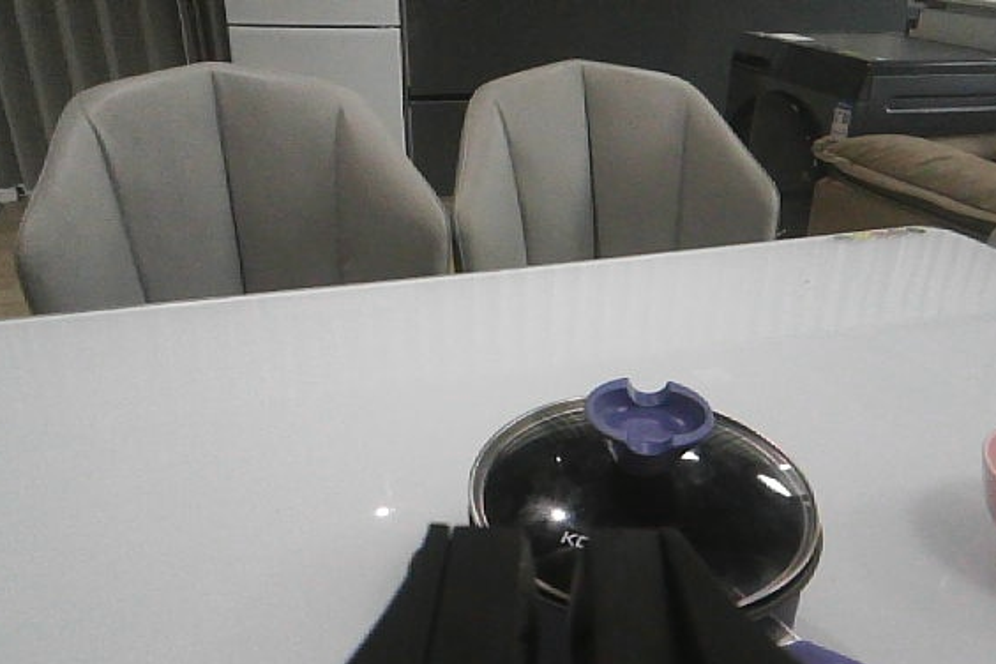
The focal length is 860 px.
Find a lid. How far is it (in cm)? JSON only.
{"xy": [656, 477], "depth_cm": 40.9}
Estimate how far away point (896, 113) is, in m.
1.986
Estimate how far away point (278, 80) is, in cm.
111.2
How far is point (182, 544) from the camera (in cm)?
52.8
